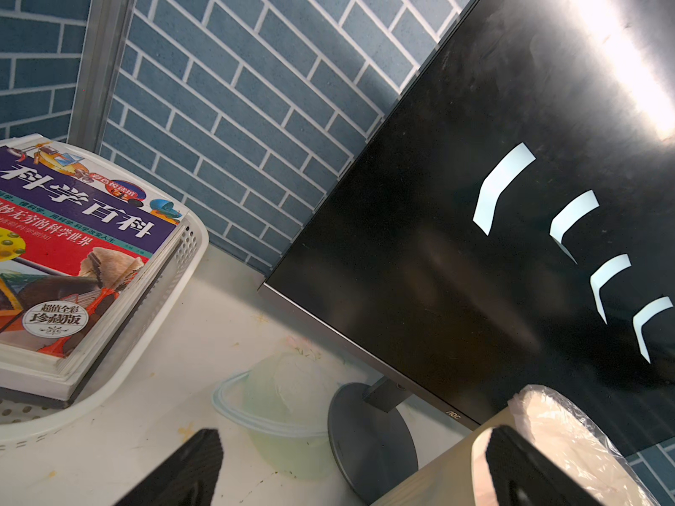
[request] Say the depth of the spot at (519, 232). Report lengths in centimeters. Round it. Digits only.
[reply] 25
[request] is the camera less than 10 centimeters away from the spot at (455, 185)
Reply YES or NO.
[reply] NO.
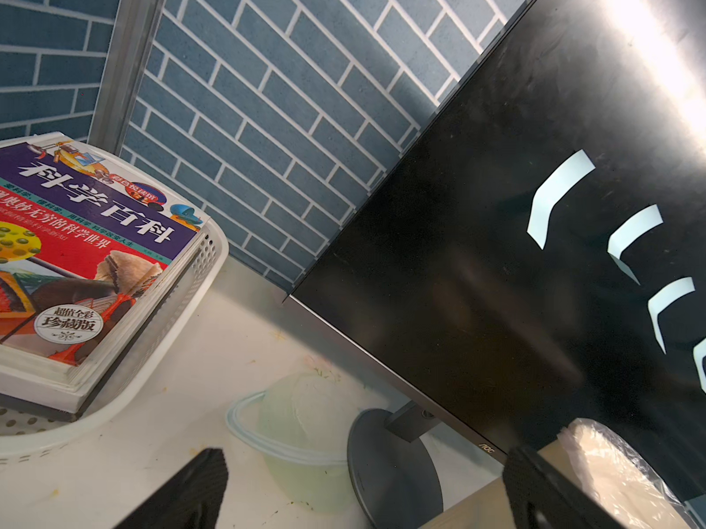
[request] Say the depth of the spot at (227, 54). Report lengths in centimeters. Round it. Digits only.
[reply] 45
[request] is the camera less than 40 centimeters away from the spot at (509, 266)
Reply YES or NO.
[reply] YES.
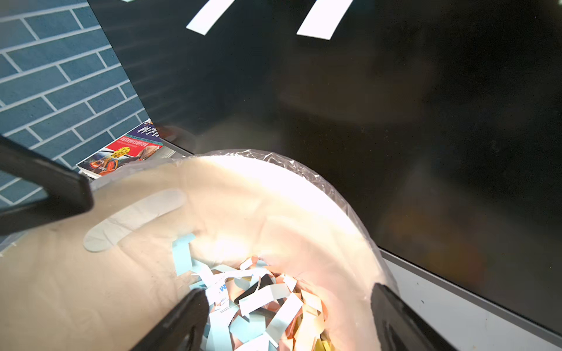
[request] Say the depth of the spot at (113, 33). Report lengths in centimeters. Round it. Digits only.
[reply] 25
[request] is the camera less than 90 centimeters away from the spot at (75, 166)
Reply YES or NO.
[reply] YES.
